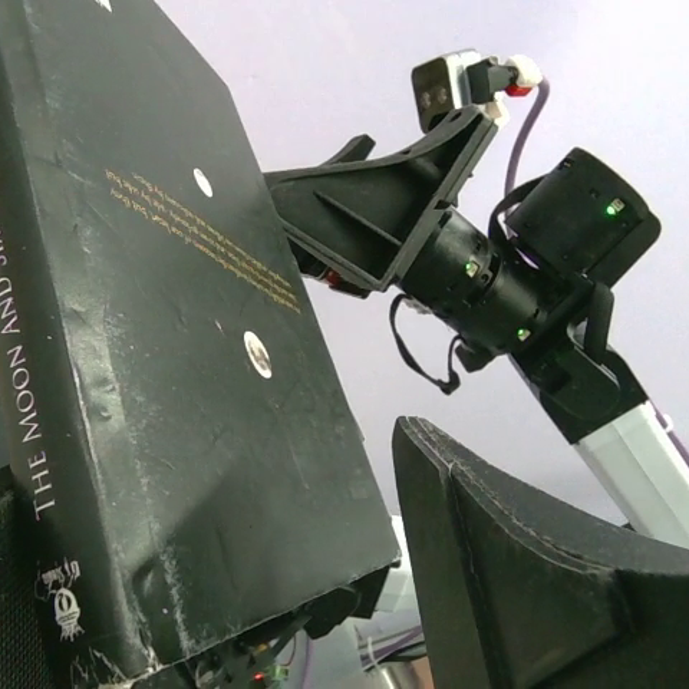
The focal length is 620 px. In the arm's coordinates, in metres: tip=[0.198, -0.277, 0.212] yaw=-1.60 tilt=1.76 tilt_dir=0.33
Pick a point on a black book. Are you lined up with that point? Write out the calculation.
Black book: pixel (193, 472)
Going straight down, the gripper lands at: (248, 431)
Error right in the picture ≈ -0.013 m
Error up in the picture ≈ -0.028 m
Picture right, in the arm's axes = (cos(yaw), sin(yaw)) = (cos(-1.60), sin(-1.60)) = (-0.029, -1.000)
Picture up, in the arm's axes = (-sin(yaw), cos(yaw)) = (1.000, -0.029)
Move = error right × picture right + error up × picture up = -0.013 × (-0.029, -1.000) + (-0.028) × (1.000, -0.029) = (-0.028, 0.014) m
Target = tip + move = (0.198, -0.277) + (-0.028, 0.014) = (0.170, -0.263) m
Distance to move = √((-0.028)² + 0.014²) = 0.031 m
Lined up (within 0.02 m)? 0.031 ≥ 0.02, so no
